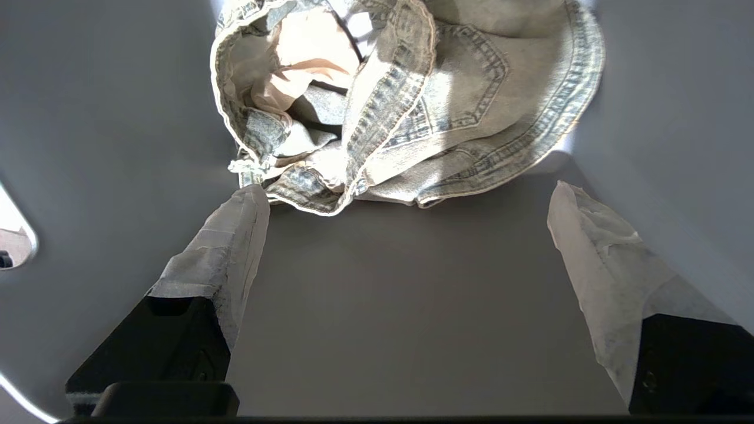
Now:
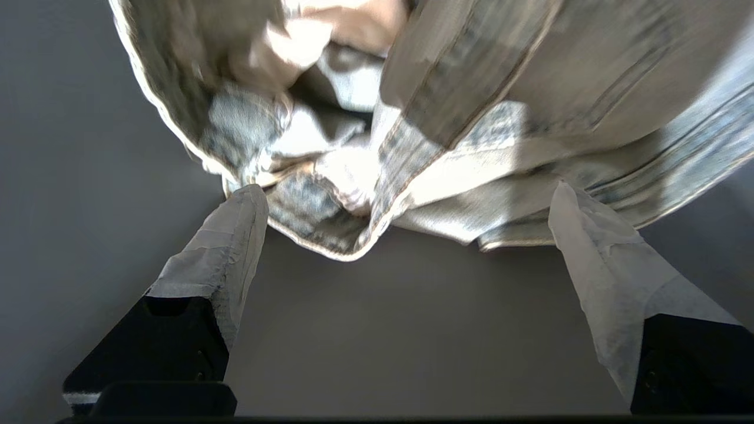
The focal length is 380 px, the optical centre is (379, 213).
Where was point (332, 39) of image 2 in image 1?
[313, 79]
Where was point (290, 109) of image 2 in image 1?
[290, 123]
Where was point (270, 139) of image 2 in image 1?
[279, 139]
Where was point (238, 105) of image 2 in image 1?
[262, 118]
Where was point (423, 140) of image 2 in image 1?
[373, 135]
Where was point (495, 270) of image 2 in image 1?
[430, 219]
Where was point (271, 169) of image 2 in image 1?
[276, 165]
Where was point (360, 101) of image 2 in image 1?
[333, 118]
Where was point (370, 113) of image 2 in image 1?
[340, 125]
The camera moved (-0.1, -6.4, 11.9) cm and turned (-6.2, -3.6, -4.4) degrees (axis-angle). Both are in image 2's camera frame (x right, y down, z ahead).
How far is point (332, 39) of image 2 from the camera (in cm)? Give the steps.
Match in image 1: (313, 79)
Lens distortion: small
Without the rotation = (313, 79) rotated by (6.2, 3.6, 4.4) degrees = (347, 28)
Parallax in x = 347 - 332 = 15 px
Pixels from centre = 347 - 379 = -32 px
Depth = (focal length * move right - pixels from centre * move ahead) / parallax = (380 * (-0.1) - (-32) * 11.9) / 15 = (-38 - (-380.8)) / 15 = 342.8 / 15 = 22.9 cm
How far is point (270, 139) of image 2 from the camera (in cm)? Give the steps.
Match in image 1: (279, 139)
Lens distortion: small
Without the rotation = (279, 139) rotated by (6.2, 3.6, 4.4) degrees = (309, 90)
Parallax in y = 90 - 139 = -49 px
Pixels from centre = 90 - 213 = -123 px
Depth = (focal length * move down - pixels from centre * move ahead) / parallax = (380 * (-6.4) - (-123) * 11.9) / (-49) = (-2432 - (-1463.7)) / (-49) = -968.3 / (-49) = 19.8 cm
